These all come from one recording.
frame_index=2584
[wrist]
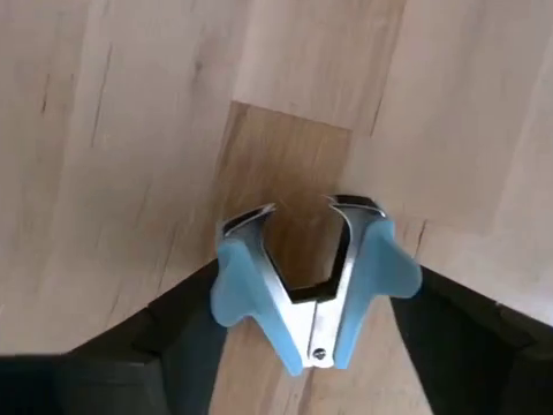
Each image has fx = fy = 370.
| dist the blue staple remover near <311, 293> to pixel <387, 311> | 3 cm |
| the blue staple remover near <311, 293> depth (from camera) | 10 cm |
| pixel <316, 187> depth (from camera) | 12 cm |
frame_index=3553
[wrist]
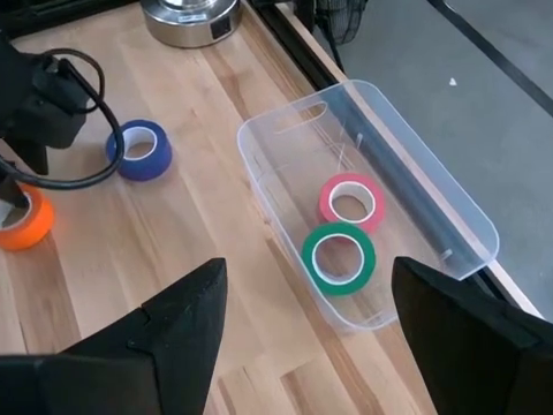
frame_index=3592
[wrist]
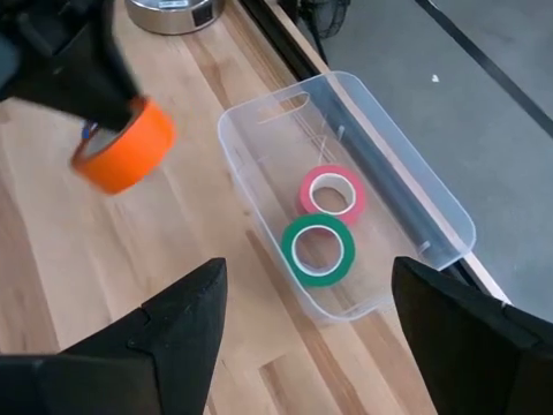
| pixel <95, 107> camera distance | 21 cm |
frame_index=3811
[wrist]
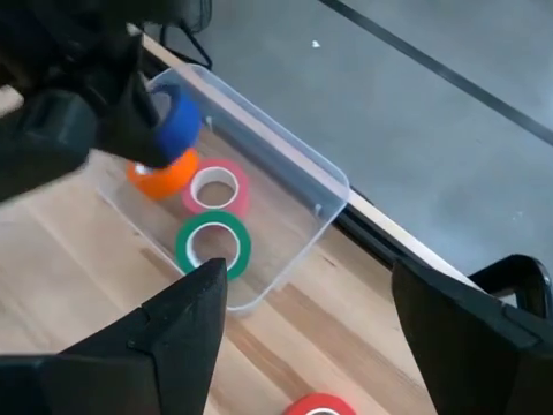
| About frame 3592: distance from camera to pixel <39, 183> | 37 cm |
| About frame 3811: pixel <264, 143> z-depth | 36 cm |
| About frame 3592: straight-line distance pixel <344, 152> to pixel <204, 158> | 15 cm |
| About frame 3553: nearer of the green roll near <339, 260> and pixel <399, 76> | The green roll near <339, 260> |
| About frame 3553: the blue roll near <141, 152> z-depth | 40 cm |
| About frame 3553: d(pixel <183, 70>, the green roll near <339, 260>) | 30 cm |
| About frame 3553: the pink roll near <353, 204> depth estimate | 36 cm |
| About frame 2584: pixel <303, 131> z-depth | 11 cm |
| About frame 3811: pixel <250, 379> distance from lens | 30 cm |
